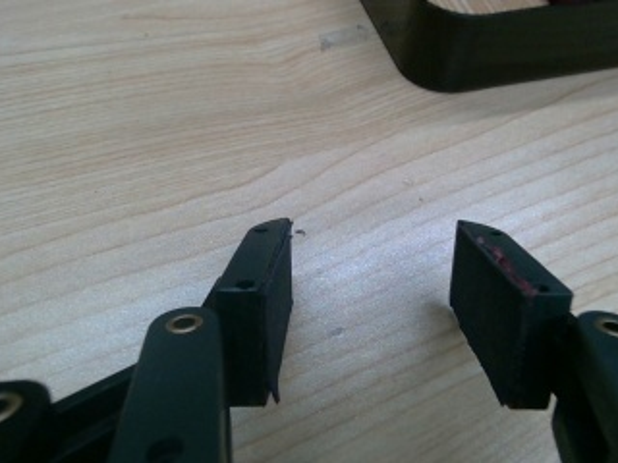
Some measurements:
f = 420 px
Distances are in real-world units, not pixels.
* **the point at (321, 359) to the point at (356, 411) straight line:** 14 mm
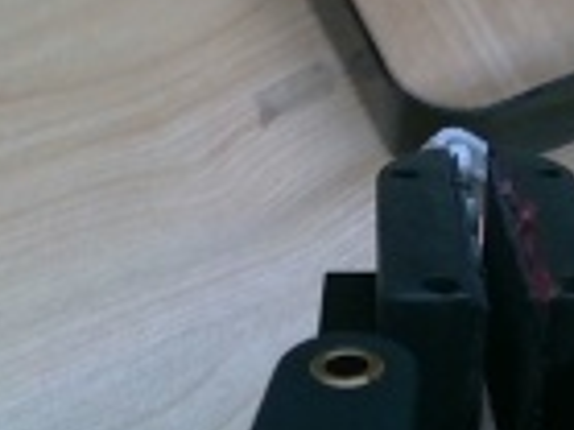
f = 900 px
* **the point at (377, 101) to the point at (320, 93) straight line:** 24 mm
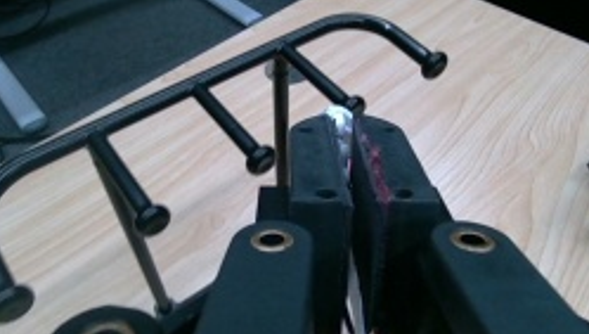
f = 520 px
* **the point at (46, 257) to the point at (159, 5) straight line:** 1582 mm
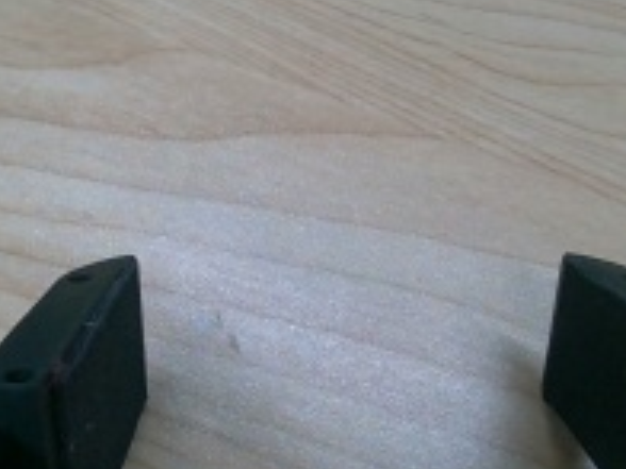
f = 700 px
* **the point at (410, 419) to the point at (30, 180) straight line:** 80 mm
